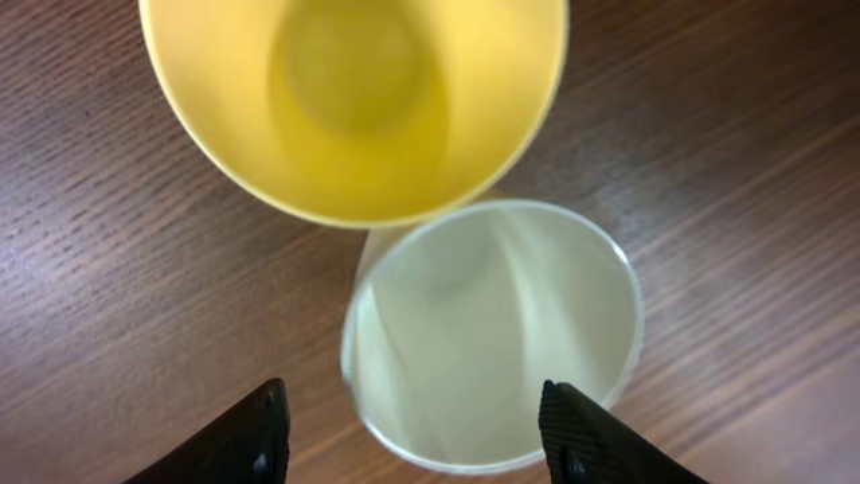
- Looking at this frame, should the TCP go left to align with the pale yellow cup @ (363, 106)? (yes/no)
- Yes.
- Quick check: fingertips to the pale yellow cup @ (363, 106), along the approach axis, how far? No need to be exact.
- About 9 cm.
